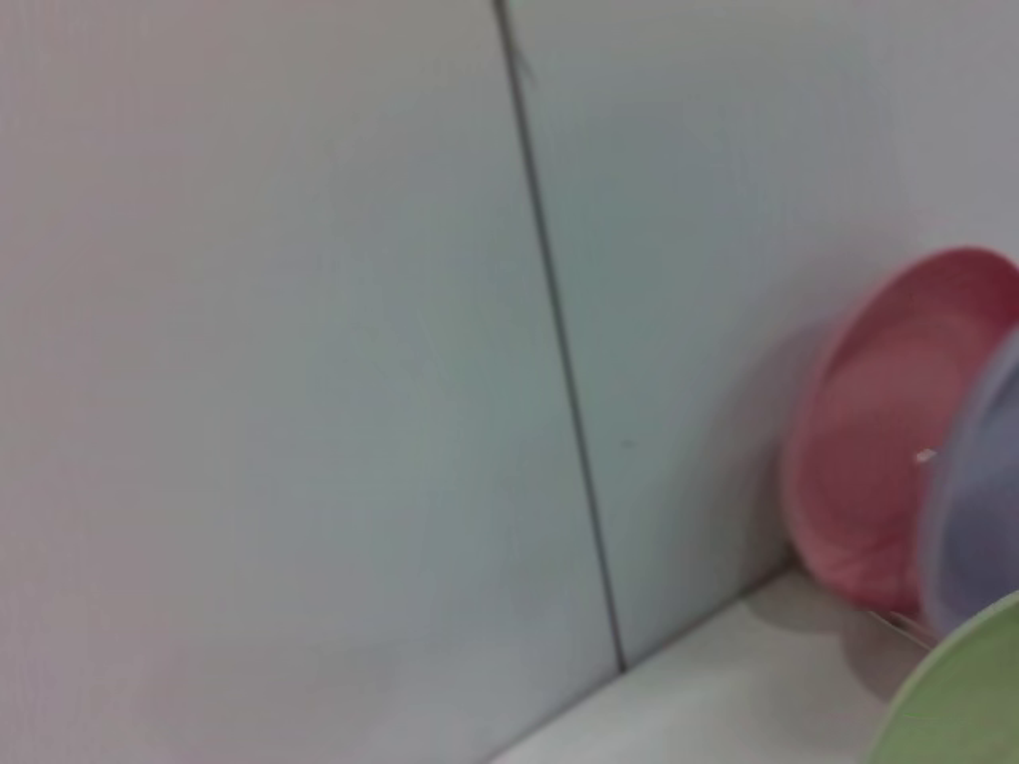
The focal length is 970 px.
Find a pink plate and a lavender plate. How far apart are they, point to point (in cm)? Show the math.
Pink plate: pixel (892, 432), depth ≈ 53.2 cm
Lavender plate: pixel (975, 495), depth ≈ 44.0 cm
Gap in the image plane ≈ 2.4 cm
Depth gap = 53.2 - 44.0 = 9.2 cm
Straight-line distance = sqrt(gap in the image plane^2 + depth gap^2) = sqrt(2.4^2 + 9.2^2) = 9.5 cm
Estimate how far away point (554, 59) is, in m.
0.385
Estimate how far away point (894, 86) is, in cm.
49.7
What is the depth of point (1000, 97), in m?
0.543
